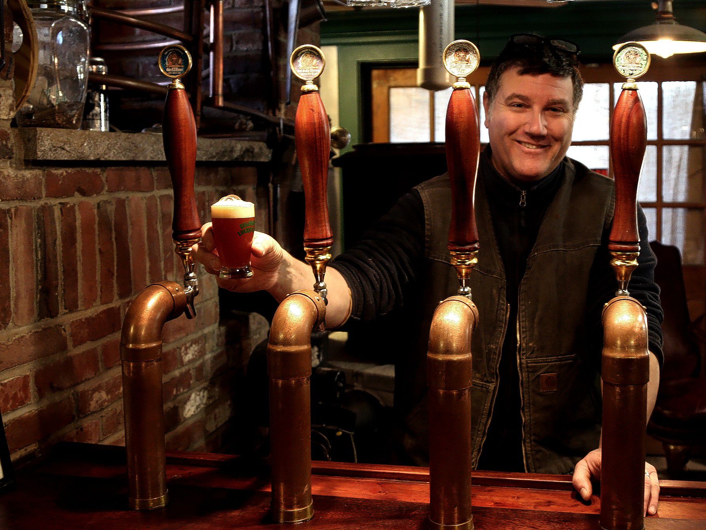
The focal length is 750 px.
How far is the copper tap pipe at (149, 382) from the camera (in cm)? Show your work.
Edge pixels: (158, 283), (136, 510)
Actual size ~ 31.7 cm
Size in the image = sqrt((158 - 136)**2 + (510 - 283)**2) = 228 px
Depth = focal length * actual size / size in the image = 750 * 31.7 / 228 = 104.3 cm
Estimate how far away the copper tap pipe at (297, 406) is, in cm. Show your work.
Edge pixels: (298, 290), (285, 522)
Actual size ~ 29.7 cm
Size in the image = sqrt((298 - 285)**2 + (522 - 290)**2) = 232 px
Depth = focal length * actual size / size in the image = 750 * 29.7 / 232 = 96.0 cm
